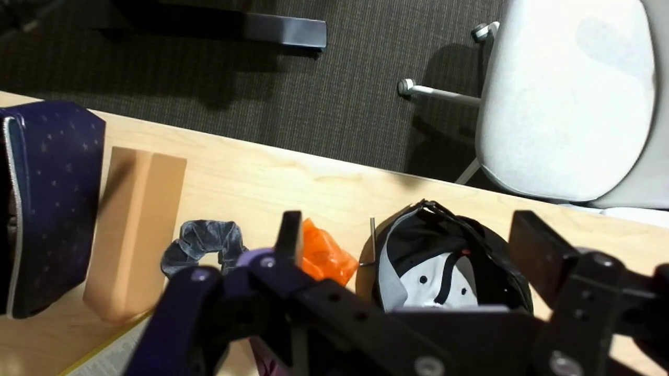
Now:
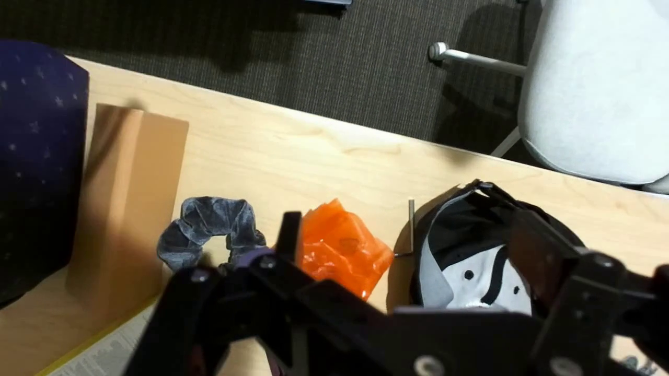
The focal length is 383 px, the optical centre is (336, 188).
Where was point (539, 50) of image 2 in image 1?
[488, 87]
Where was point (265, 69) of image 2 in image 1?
[248, 106]
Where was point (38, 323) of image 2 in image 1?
[57, 332]
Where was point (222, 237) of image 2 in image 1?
[215, 253]
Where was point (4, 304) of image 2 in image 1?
[38, 310]
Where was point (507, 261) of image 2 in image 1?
[455, 266]
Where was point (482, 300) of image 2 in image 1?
[435, 300]
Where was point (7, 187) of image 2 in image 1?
[49, 214]
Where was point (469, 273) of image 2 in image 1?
[423, 278]
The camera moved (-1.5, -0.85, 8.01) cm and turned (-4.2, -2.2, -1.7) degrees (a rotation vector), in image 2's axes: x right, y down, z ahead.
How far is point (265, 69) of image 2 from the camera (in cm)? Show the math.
In image 1: (248, 106)
Lens distortion: small
Without the rotation = (248, 106) rotated by (4.2, 2.2, 1.7) degrees = (265, 74)
Parallax in y = 74 − 69 = 5 px, too small to triangulate
Estimated depth ≈ 109.0 cm
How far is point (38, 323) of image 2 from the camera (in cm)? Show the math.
In image 1: (57, 332)
Lens distortion: small
Without the rotation = (57, 332) rotated by (4.2, 2.2, 1.7) degrees = (81, 290)
Parallax in x = 81 − 38 = 43 px
Pixels from centre = 81 − 336 = -255 px
Depth = (focal length × move right − pixels from centre × move ahead) / parallax = (383 × (-1.5) − (-255) × 8.01) / 43 = (-574.5 − (-2042.55)) / 43 = 1468.05 / 43 = 34.1 cm
